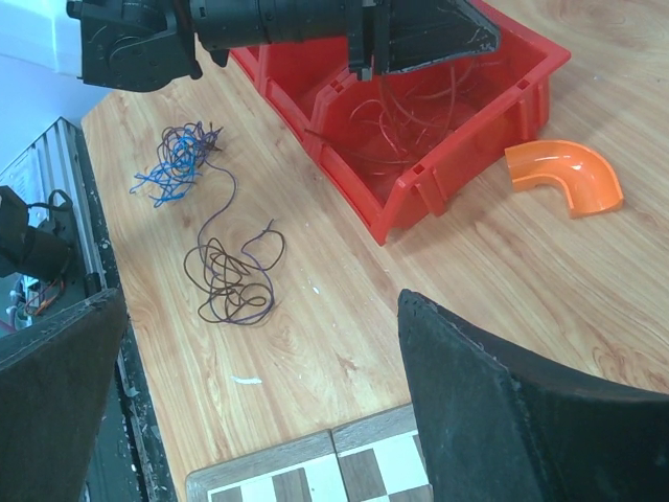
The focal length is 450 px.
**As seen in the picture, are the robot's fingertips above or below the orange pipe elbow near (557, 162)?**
Below.

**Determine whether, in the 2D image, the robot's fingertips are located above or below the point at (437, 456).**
Above.

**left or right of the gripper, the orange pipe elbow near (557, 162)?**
Right.

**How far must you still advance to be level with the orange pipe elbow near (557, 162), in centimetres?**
18.5 centimeters.

